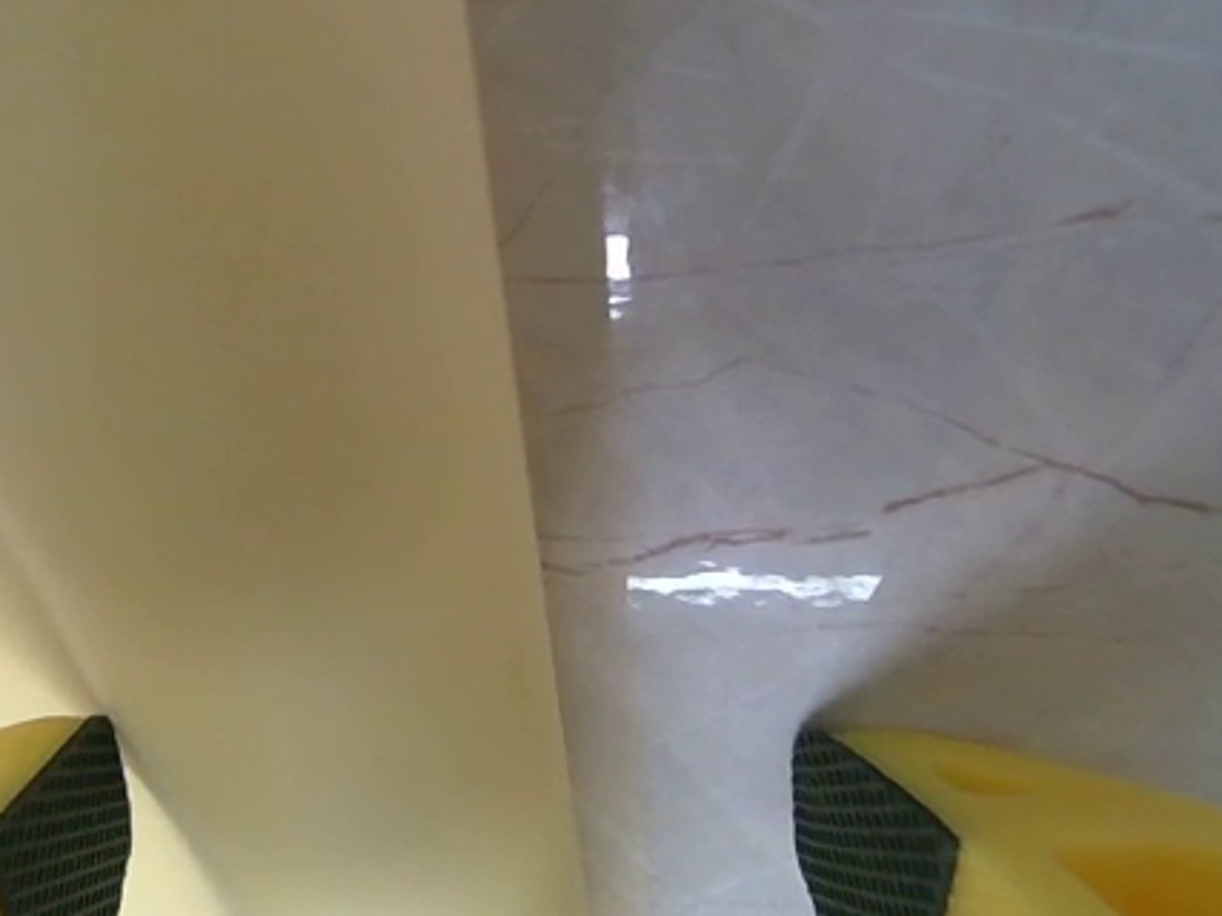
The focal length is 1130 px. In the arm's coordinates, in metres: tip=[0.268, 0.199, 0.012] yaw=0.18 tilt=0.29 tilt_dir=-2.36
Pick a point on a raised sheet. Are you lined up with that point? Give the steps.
Raised sheet: at (121, 230)
Going straight down, the gripper lands at: (480, 726)
Gap right in the picture ≈ -0.024 m
Gap up in the picture ≈ 0.046 m
Picture right, in the arm's axes = (cos(yaw), sin(yaw)) = (cos(0.18), sin(0.18)) = (0.984, 0.179)
Picture up, in the arm's axes = (-sin(yaw), cos(yaw)) = (-0.179, 0.984)
Move = gap right × picture right + gap up × picture up = -0.024 × (0.984, 0.179) + 0.046 × (-0.179, 0.984) = (-0.032, 0.041) m
Target = tip + move = (0.268, 0.199) + (-0.032, 0.041) = (0.236, 0.240) m
Distance to move = √((-0.032)² + 0.041²) = 0.052 m
Lined up (within 0.02 m)? 0.052 ≥ 0.02, so no
